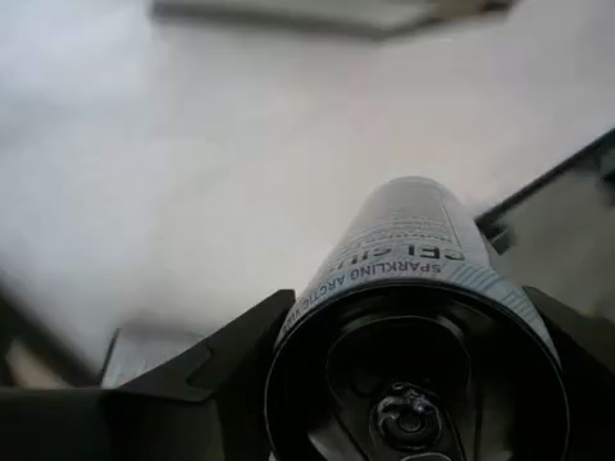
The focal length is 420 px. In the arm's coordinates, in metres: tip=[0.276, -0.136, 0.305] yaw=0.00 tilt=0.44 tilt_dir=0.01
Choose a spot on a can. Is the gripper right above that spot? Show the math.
Can: pixel (415, 307)
Where the gripper would land: (217, 152)
Offset right in the picture: about -0.014 m, after correcting for the viewing angle (in raw pixels, the point is right of the landing spot)
Offset up in the picture: about 0.020 m, after correcting for the viewing angle (in raw pixels, the point is below the landing spot)
Picture right, in the arm's axes = (cos(yaw), sin(yaw)) = (cos(0.00), sin(0.00)) = (1.000, 0.000)
Picture up, in the arm's axes = (-sin(yaw), cos(yaw)) = (0.000, 1.000)
Move = offset right * picture right + offset up * picture up = -0.014 * (1.000, 0.000) + 0.020 * (0.000, 1.000) = (-0.014, 0.020) m
Target = tip + move = (0.276, -0.136) + (-0.014, 0.020) = (0.262, -0.116) m
Distance to move = sqrt((-0.014)^2 + 0.020^2) = 0.024 m
Lined up (within 0.02 m)? 0.024 >= 0.02, so no
